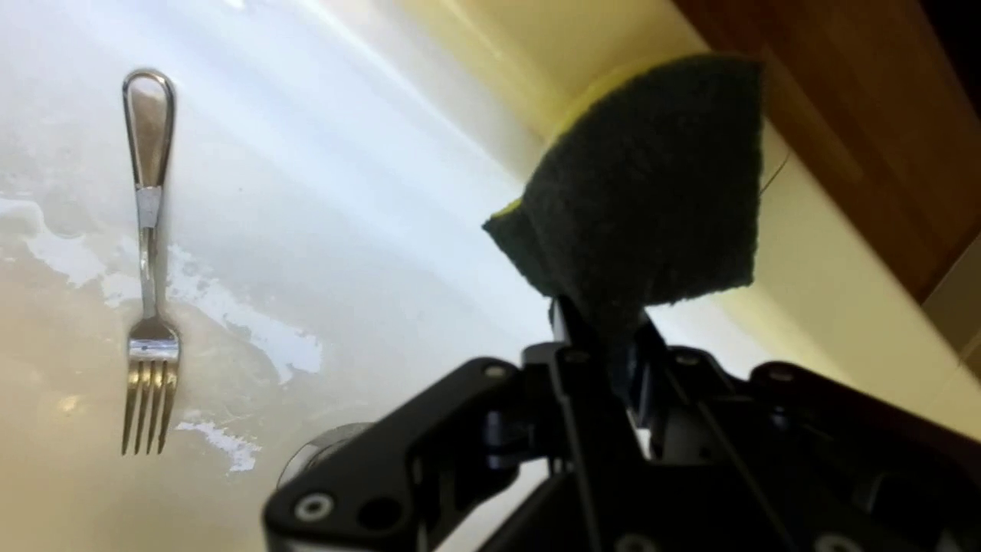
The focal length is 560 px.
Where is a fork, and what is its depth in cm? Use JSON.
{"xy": [146, 267], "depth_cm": 32.0}
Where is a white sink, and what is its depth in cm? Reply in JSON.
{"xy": [346, 231], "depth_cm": 34.7}
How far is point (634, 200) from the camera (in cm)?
12.8
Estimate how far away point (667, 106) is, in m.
0.12
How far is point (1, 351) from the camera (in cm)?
31.5
